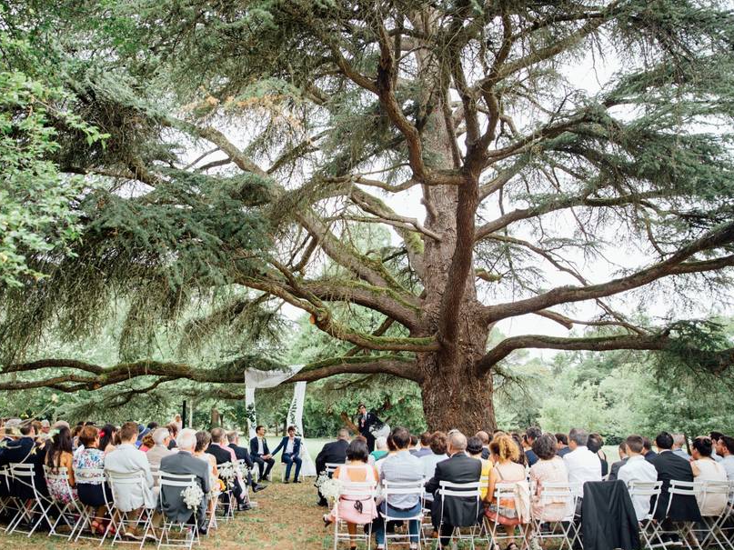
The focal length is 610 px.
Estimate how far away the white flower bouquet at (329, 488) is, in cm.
615.2
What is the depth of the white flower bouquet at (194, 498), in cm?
647.3
